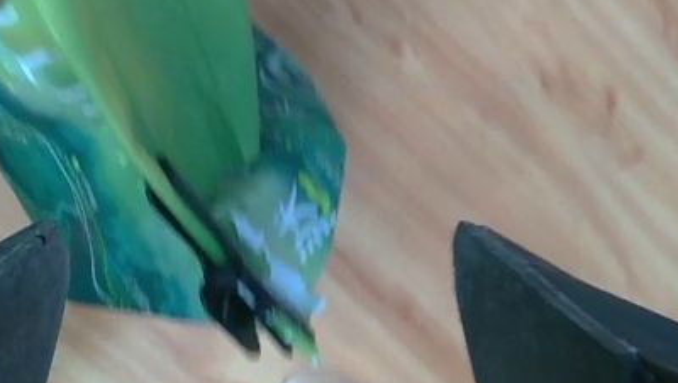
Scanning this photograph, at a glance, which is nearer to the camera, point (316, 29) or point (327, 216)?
point (327, 216)

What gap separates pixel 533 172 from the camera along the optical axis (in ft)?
1.523

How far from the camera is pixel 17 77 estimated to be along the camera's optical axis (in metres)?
0.240

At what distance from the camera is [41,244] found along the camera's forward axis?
0.128m

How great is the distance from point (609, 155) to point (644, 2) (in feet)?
0.318

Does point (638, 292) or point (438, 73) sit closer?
point (438, 73)

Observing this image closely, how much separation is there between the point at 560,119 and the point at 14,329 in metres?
0.402

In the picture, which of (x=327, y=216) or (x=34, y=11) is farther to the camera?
(x=327, y=216)

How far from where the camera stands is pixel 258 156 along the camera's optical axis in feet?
1.016

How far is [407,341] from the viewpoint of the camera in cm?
46.2

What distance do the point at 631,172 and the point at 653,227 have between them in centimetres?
4.0

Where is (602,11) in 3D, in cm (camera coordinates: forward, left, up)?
(46.0, -16.1, 11.2)

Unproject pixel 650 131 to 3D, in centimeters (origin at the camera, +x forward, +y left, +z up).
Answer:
(47.7, -19.4, 3.9)

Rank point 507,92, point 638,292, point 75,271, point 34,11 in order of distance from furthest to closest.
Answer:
point 638,292 → point 507,92 → point 75,271 → point 34,11

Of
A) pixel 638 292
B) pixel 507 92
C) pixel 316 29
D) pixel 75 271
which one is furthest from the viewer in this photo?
pixel 638 292

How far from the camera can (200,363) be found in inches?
17.17

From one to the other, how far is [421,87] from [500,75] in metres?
0.050

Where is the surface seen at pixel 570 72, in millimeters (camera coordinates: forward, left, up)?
(461, -141, 74)

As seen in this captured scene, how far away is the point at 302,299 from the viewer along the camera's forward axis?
12.10 inches

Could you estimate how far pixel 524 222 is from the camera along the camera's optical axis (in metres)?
0.467

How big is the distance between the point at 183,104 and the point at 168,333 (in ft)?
0.690

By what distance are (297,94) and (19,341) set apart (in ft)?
0.828

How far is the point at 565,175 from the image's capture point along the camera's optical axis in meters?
0.469
